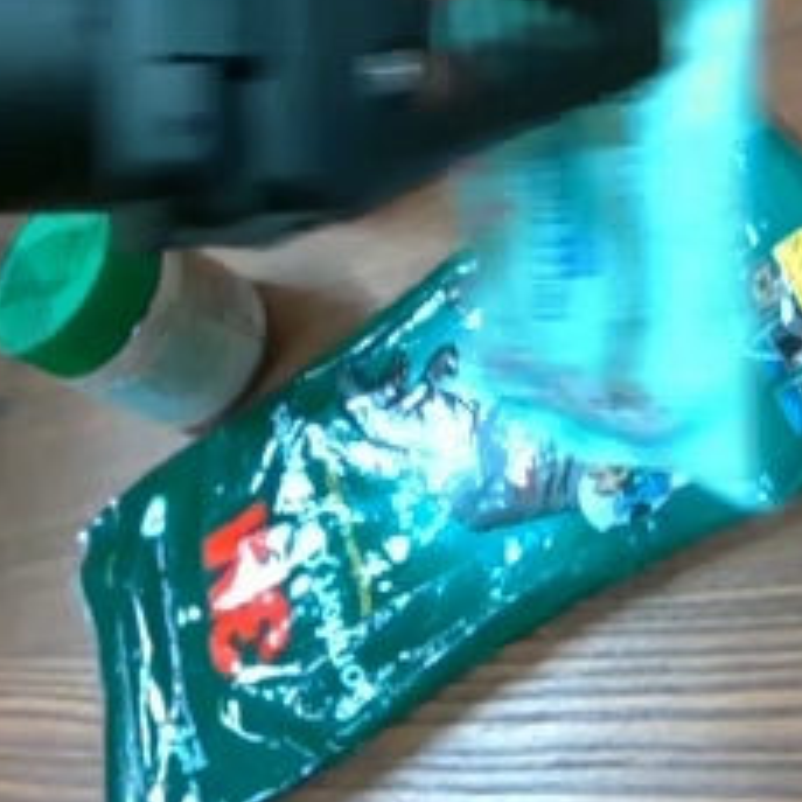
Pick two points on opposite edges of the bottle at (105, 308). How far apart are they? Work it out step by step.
True size ≈ 9.7 cm
Opposite edges: (3, 270), (258, 367)
Apparent size = √((258 − 3)² + (367 − 270)²) = 273 px
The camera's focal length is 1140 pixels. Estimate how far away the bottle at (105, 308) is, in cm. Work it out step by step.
Depth = focal length × true size / apparent size = 1140 × 9.7 / 273 = 40.5 cm
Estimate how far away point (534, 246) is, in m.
0.221
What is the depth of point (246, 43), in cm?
16.3
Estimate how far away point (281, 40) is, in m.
0.165
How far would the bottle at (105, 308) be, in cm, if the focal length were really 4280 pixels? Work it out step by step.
Depth = focal length × true size / apparent size = 4280 × 9.7 / 273 = 152.1 cm
